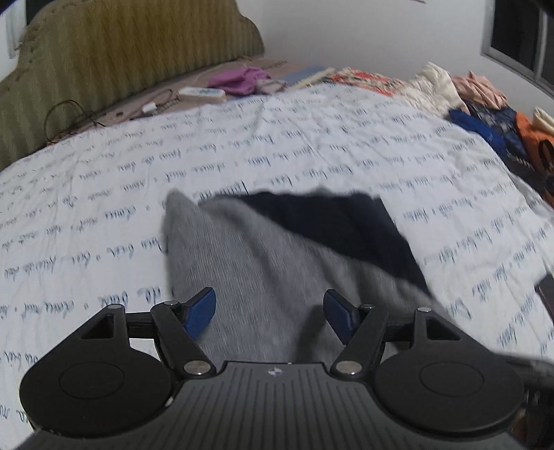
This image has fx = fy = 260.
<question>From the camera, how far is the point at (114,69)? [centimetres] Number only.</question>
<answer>74.1</answer>
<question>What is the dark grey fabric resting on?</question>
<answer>A bed with a white, script-printed sheet.</answer>
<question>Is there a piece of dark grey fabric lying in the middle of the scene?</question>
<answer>Yes, there is.</answer>
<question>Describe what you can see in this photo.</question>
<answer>A dark grey piece of fabric, probably clothing, lies loosely folded on a white sheet printed with dark script. Behind it are a beige headboard, a purple cloth and some other fabrics, with more colourful cloth heaped on the right. The black fingers of a gripper reach in from the bottom.</answer>
